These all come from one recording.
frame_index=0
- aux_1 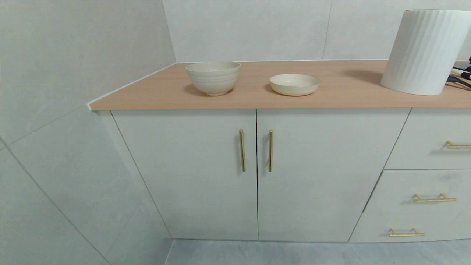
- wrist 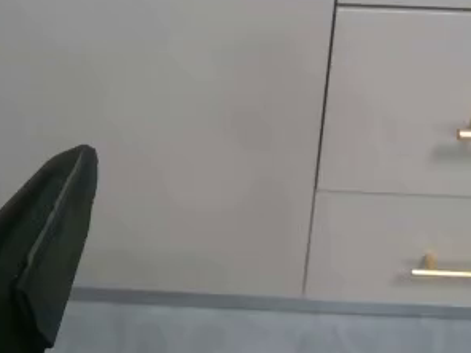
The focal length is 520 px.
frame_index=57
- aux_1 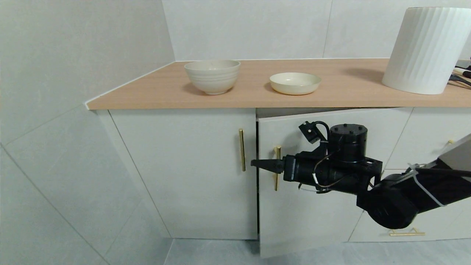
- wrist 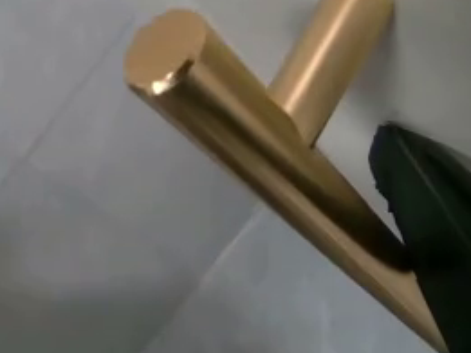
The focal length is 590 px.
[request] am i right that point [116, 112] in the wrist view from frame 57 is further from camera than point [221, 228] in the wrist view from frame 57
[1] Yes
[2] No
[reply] [2] No
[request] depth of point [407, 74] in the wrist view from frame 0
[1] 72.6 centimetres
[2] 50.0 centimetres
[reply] [2] 50.0 centimetres
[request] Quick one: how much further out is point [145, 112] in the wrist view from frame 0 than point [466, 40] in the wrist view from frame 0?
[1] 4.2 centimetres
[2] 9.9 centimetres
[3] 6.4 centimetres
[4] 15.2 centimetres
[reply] [2] 9.9 centimetres
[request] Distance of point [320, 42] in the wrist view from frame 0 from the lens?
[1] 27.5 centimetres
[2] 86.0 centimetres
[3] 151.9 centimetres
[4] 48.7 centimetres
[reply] [4] 48.7 centimetres
